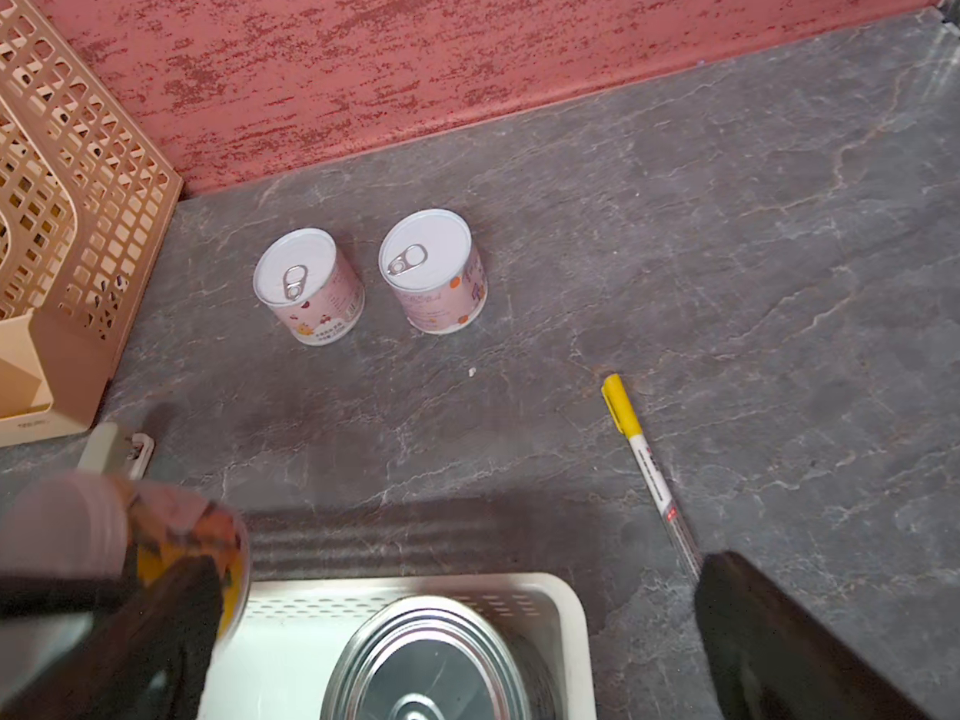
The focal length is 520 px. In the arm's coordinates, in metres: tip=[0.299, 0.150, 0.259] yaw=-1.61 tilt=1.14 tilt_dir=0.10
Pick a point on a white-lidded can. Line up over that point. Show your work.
White-lidded can: pixel (307, 283)
Where the gripper would land: (564, 663)
Gap right in the image ~ -0.179 m
Gap up in the image ~ 0.242 m
Image right, in the arm's axes = (cos(yaw), sin(yaw)) = (cos(-1.61), sin(-1.61)) = (-0.039, -0.999)
Image up, in the arm's axes = (-sin(yaw), cos(yaw)) = (0.999, -0.039)
Move = gap right * image right + gap up * image up = -0.179 * (-0.039, -0.999) + 0.242 * (0.999, -0.039) = (0.249, 0.169) m
Target = tip + move = (0.299, 0.150) + (0.249, 0.169) = (0.548, 0.319) m
Length of the move = sqrt(0.249**2 + 0.169**2) = 0.301 m
Lined up already (within 0.02 m)? 0.301 >= 0.02, so no
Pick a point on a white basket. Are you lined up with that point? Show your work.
White basket: pixel (271, 668)
Where the gripper would land: (564, 663)
Gap right in the image ~ -0.190 m
Gap up in the image ~ 0.005 m
Image right, in the arm's axes = (cos(yaw), sin(yaw)) = (cos(-1.61), sin(-1.61)) = (-0.039, -0.999)
Image up, in the arm's axes = (-sin(yaw), cos(yaw)) = (0.999, -0.039)
Move = gap right * image right + gap up * image up = -0.190 * (-0.039, -0.999) + 0.005 * (0.999, -0.039) = (0.012, 0.190) m
Target = tip + move = (0.299, 0.150) + (0.012, 0.190) = (0.311, 0.340) m
Length of the move = sqrt(0.012**2 + 0.190**2) = 0.190 m
Lined up (within 0.02 m)? 0.190 >= 0.02, so no
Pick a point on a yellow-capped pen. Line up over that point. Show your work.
Yellow-capped pen: pixel (615, 395)
Where the gripper would land: (564, 663)
Gap right in the image ~ 0.043 m
Gap up in the image ~ 0.147 m
Image right, in the arm's axes = (cos(yaw), sin(yaw)) = (cos(-1.61), sin(-1.61)) = (-0.039, -0.999)
Image up, in the arm's axes = (-sin(yaw), cos(yaw)) = (0.999, -0.039)
Move = gap right * image right + gap up * image up = 0.043 * (-0.039, -0.999) + 0.147 * (0.999, -0.039) = (0.145, -0.049) m
Target = tip + move = (0.299, 0.150) + (0.145, -0.049) = (0.444, 0.101) m
Length of the move = sqrt(0.145**2 + (-0.049)**2) = 0.153 m
Lined up already (within 0.02 m)? 0.153 >= 0.02, so no
